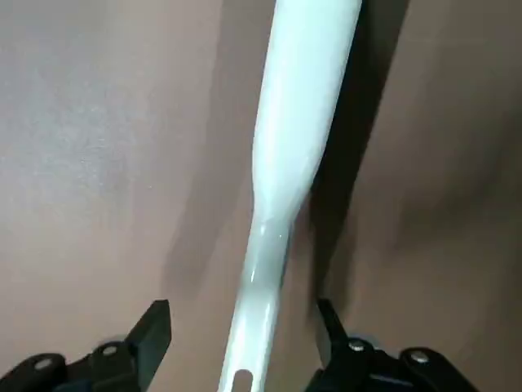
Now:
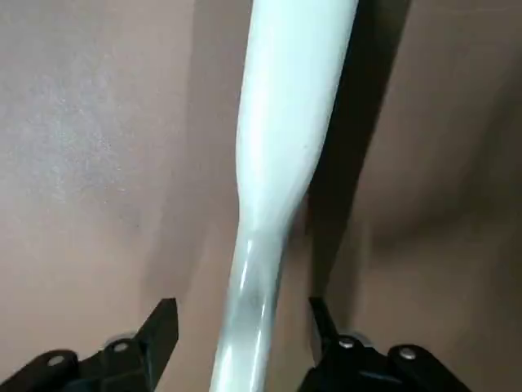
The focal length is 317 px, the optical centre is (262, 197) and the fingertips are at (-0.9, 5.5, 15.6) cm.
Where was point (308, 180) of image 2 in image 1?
[314, 173]
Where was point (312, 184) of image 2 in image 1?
[317, 178]
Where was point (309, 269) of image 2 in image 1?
[311, 265]
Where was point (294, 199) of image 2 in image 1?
[302, 190]
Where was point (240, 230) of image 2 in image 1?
[254, 220]
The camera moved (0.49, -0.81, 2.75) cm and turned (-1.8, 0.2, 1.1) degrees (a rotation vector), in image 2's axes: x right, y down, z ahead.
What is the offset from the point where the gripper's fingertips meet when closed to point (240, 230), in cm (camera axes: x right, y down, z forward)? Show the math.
Match in image 1: (254, 220)
Lens distortion: small
Without the rotation = (254, 220) rotated by (1.8, -0.2, -1.1) degrees = (253, 210)
Shift in y = 210 - 230 = -20 px
Pixels from centre = 210 - 197 = 13 px
Depth = (focal length * move down - pixels from centre * move ahead) / shift = (317 * (-0.81) - 13 * 2.75) / (-20) = (-256.77 - 35.75) / (-20) = -292.52 / (-20) = 14.6 cm
Right of the camera = (x - centre x) * depth / focal length = (240 - 262) * 14.6 / 317 = -1.0 cm
Down from the camera = (y - centre y) * depth / focal length = (230 - 197) * 14.6 / 317 = 1.5 cm
From the fingertips = (right, down, depth) - fingertips = (-1.0, 1.5, 14.6) - (-0.9, 5.5, 15.6) = (-0.1, -4.0, -1.0) cm
Is that point where the fingertips would close? no
